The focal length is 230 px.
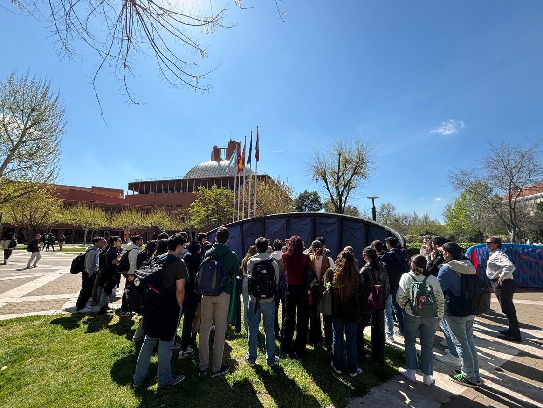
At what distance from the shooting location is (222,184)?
51.0 meters

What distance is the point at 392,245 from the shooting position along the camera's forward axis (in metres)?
4.94

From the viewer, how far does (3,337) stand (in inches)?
176

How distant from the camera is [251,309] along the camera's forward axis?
3663 millimetres

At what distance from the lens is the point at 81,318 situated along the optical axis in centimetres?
566

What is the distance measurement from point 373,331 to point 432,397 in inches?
41.6

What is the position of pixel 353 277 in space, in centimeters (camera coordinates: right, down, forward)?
(122, 111, 339)

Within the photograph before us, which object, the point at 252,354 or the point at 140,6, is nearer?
the point at 140,6

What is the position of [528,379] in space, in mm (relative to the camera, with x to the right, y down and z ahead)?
(3934, 2689, 3463)

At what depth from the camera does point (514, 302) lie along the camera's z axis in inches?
326

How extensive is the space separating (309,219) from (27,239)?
34.4 m

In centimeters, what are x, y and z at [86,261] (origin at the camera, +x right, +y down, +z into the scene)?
(-489, 152, 603)

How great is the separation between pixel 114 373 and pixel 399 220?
1827 inches

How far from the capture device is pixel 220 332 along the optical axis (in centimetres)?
345

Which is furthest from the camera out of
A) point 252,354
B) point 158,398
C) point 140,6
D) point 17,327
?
point 17,327

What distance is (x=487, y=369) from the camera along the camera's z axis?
375 centimetres

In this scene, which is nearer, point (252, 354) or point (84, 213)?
point (252, 354)

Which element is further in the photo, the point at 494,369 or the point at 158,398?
the point at 494,369

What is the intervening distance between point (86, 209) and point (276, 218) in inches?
1517

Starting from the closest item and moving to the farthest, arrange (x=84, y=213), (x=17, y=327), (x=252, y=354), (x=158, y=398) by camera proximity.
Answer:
(x=158, y=398) → (x=252, y=354) → (x=17, y=327) → (x=84, y=213)

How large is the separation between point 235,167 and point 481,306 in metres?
19.8

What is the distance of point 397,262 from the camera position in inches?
191

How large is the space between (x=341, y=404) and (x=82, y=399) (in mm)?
3234
